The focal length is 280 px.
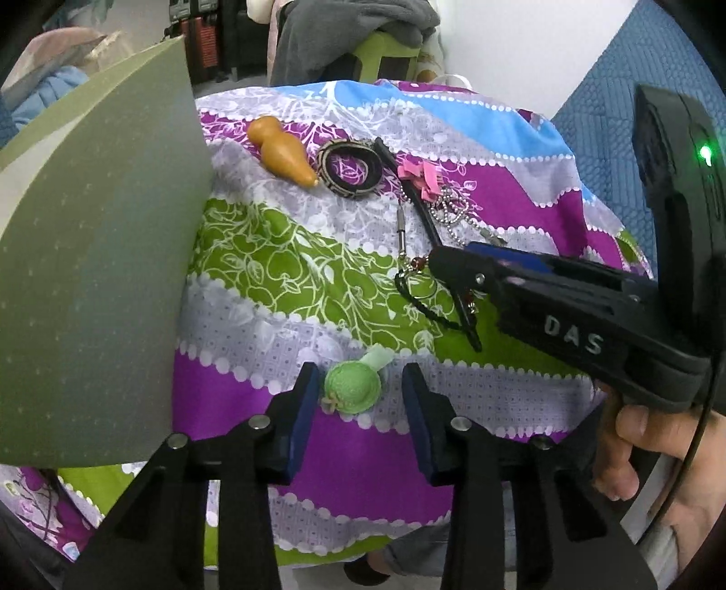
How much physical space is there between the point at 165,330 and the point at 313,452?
8.5cm

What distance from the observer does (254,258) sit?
0.466 ft

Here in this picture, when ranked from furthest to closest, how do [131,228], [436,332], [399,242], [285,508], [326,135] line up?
[326,135]
[399,242]
[436,332]
[285,508]
[131,228]

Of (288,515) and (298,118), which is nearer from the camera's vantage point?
(288,515)

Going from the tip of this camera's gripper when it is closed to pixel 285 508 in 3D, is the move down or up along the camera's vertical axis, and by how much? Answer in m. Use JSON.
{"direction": "down", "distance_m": 0.057}

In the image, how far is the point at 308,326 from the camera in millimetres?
129

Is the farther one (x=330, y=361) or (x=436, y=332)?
(x=436, y=332)

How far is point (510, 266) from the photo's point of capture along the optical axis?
10.3 centimetres

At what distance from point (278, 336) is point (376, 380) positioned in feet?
0.164

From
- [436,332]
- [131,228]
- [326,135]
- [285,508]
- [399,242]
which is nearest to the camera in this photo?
[131,228]

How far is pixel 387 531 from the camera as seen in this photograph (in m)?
0.099

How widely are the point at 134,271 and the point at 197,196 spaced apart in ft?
0.247

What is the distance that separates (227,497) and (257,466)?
0.015m

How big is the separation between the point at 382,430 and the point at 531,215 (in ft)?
0.645

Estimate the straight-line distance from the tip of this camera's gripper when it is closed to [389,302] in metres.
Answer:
0.038

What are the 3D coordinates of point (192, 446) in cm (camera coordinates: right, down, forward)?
(-5.1, 4.5, 6.5)

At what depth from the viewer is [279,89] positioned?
0.223 metres

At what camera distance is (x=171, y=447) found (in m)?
0.060

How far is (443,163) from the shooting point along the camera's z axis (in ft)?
0.699

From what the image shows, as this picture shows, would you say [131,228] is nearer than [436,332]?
Yes

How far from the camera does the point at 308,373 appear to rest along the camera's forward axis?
4.29 inches

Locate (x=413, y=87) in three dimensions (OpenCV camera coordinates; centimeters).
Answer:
(6.7, -26.3, 26.9)

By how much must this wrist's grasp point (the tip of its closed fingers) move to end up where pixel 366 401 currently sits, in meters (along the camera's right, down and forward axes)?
(0.003, 0.009, -0.016)

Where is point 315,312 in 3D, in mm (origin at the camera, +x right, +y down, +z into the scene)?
(-21, 6, 132)

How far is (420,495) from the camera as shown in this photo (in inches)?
4.04

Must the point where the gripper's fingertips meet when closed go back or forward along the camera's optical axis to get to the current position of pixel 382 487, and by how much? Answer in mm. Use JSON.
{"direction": "back", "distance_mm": 29}
